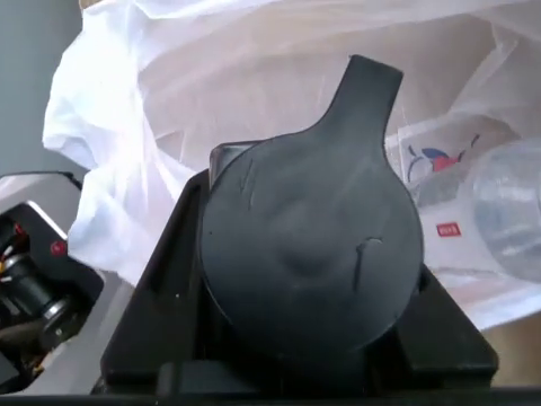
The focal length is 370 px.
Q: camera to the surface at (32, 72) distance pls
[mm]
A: 953mm
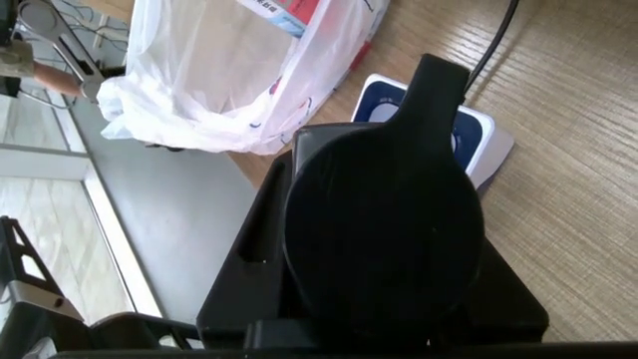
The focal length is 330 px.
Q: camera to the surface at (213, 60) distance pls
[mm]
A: 421mm
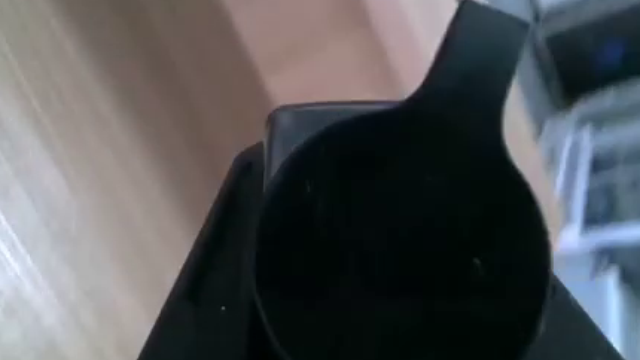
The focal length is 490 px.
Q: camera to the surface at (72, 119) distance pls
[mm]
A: 391mm
